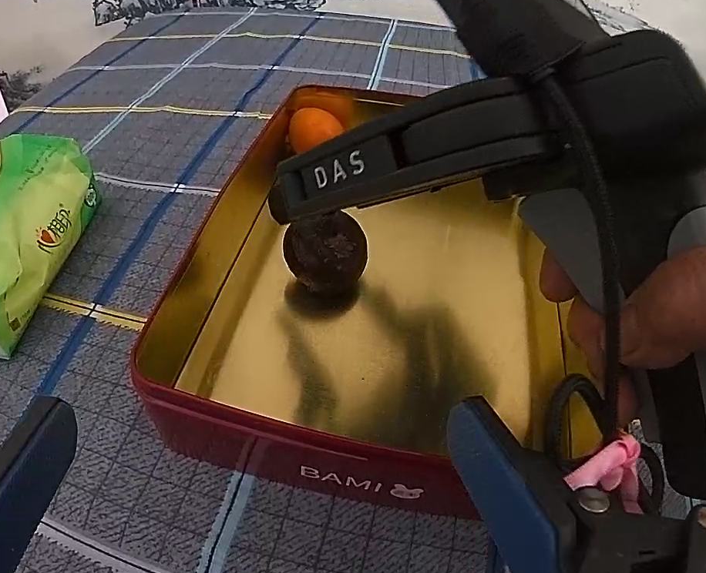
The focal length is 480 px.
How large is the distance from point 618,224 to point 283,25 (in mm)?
575

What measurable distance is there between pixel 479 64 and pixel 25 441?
12.8cm

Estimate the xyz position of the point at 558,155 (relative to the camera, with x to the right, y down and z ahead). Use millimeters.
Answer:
(46, -28, 95)

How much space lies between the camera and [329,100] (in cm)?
30.1

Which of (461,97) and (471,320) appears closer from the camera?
(461,97)

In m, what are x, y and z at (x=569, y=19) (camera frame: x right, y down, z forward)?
(0.055, -0.061, 0.092)

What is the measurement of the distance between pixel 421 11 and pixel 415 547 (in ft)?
2.489

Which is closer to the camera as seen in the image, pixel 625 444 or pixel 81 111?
pixel 625 444

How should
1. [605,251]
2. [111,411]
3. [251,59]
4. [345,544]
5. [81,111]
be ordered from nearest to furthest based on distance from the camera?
[605,251]
[345,544]
[111,411]
[81,111]
[251,59]

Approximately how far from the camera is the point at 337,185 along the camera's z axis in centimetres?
12.5

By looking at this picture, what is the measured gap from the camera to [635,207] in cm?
9.4

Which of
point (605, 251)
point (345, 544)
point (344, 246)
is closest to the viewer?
point (605, 251)

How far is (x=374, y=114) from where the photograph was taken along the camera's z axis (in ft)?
0.999

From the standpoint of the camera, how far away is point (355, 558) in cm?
15.2

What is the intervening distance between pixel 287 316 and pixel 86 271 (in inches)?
4.67

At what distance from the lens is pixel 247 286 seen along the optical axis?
23.6 cm

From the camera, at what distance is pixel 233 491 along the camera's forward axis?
166 millimetres

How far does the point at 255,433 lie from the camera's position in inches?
5.43

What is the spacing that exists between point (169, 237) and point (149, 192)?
5.2 cm

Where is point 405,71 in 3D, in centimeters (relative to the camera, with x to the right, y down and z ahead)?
(6.0, -21.9, 45.2)

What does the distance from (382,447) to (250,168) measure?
6.45 inches

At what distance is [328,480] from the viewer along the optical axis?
0.519ft

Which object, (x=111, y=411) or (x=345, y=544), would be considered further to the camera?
(x=111, y=411)
